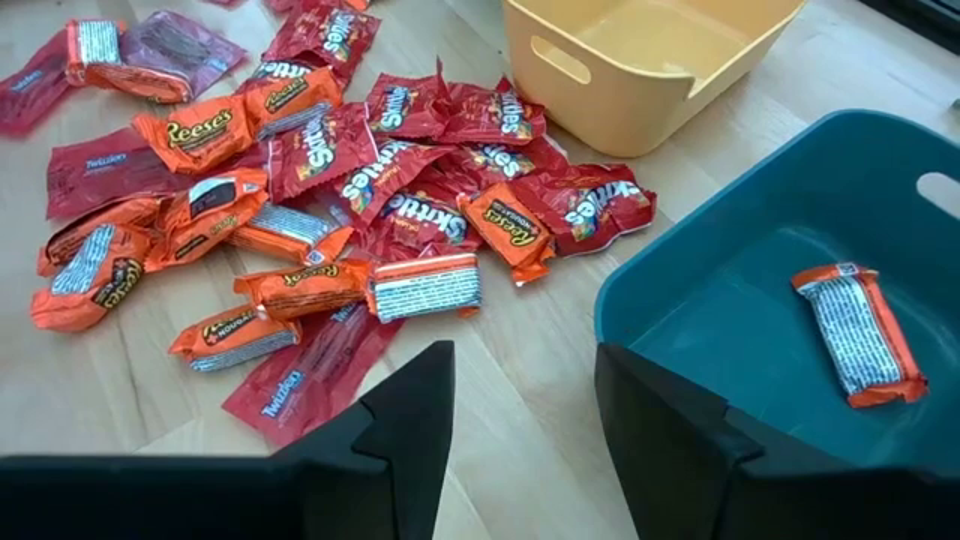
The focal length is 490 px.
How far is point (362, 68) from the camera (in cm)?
37.9
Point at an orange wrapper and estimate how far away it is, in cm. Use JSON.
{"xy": [512, 230], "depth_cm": 27.7}
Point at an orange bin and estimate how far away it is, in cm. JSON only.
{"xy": [662, 60], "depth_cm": 37.6}
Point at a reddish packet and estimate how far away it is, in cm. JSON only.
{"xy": [294, 392], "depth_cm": 24.0}
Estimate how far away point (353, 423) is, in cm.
6.6
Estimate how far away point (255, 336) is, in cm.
24.5
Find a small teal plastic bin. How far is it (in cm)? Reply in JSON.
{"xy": [701, 308], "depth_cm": 26.7}
